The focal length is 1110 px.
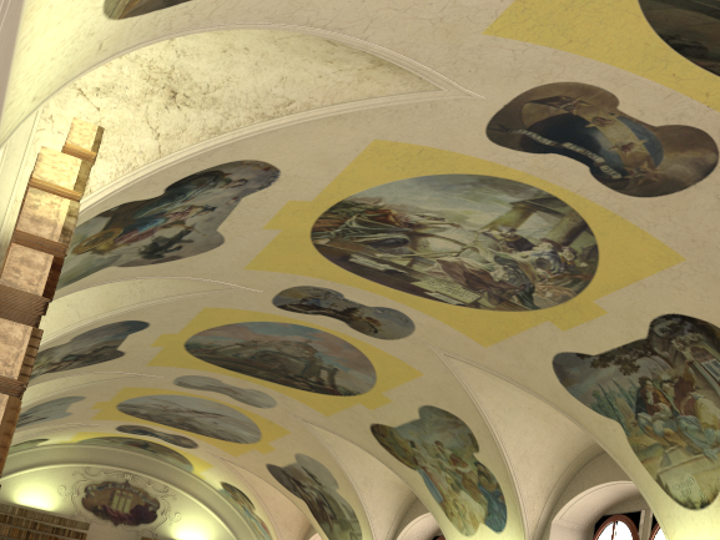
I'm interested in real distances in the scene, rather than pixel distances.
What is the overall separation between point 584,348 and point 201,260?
5821mm

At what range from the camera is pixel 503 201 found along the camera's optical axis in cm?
1370

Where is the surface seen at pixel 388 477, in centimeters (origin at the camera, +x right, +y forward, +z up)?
(71, 2746, -519)

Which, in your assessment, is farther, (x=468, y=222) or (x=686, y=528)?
(x=686, y=528)

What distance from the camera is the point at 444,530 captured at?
80.1 feet

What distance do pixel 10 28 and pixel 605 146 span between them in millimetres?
8361

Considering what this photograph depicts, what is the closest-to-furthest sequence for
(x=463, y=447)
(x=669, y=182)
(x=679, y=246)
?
(x=669, y=182), (x=679, y=246), (x=463, y=447)

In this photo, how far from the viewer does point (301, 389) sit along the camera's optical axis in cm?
2417

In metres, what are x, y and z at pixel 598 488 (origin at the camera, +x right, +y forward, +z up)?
(4.48, 20.30, -4.09)

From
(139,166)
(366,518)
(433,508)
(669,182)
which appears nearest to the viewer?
(139,166)

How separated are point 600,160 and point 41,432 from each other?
79.2 ft

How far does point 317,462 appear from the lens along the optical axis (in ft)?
93.0

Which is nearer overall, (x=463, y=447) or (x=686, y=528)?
(x=686, y=528)

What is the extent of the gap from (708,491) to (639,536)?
4080 millimetres

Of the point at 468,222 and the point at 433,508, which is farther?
the point at 433,508

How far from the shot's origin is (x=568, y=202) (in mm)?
13327

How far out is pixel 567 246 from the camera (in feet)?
47.1

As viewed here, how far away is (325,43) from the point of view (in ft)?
33.3

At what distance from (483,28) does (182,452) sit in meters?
26.6

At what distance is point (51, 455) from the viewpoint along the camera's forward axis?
35.5 meters

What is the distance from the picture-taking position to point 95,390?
2641cm

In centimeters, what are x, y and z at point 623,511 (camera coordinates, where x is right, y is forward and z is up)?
(505, 2067, -463)

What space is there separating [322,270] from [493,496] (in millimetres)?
7467
